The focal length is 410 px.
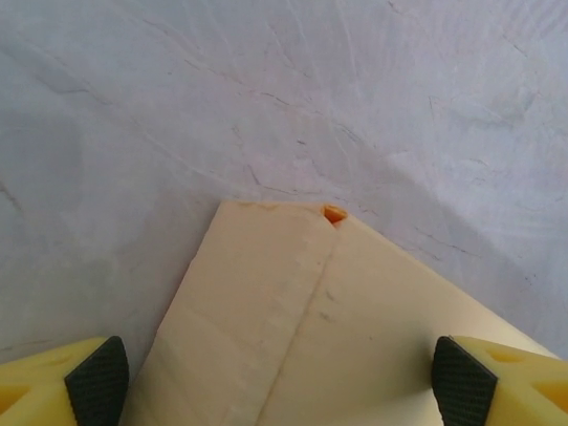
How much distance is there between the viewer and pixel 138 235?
0.307 feet

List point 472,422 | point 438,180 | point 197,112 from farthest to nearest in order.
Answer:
point 438,180
point 197,112
point 472,422

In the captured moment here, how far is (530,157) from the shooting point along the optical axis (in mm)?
188

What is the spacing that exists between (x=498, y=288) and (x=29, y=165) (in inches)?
7.18

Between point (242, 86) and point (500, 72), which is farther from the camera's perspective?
point (500, 72)

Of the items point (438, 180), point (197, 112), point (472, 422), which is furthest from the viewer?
point (438, 180)

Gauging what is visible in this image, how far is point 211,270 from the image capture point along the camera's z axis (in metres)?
0.092

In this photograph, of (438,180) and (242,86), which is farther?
(438,180)

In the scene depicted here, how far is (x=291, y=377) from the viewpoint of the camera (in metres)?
0.076

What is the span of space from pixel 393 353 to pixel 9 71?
3.83 inches

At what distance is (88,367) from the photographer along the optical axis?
0.250ft

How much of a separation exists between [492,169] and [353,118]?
80 millimetres

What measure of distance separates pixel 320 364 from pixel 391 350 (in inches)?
0.79

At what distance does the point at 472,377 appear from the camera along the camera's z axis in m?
0.077

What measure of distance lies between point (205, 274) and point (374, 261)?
3.7 centimetres

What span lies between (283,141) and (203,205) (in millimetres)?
29

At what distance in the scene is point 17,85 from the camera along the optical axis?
7.8 cm

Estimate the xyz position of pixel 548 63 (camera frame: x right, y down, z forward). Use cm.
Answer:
(12.2, -6.9, 18.9)

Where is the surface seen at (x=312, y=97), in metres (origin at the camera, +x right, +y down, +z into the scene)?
(0.008, -0.033, 0.117)

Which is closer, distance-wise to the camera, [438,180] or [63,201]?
[63,201]

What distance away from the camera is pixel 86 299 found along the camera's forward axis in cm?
8.9

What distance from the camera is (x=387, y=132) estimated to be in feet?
0.443

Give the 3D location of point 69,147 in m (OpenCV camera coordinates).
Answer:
(-0.045, -0.014, 0.084)
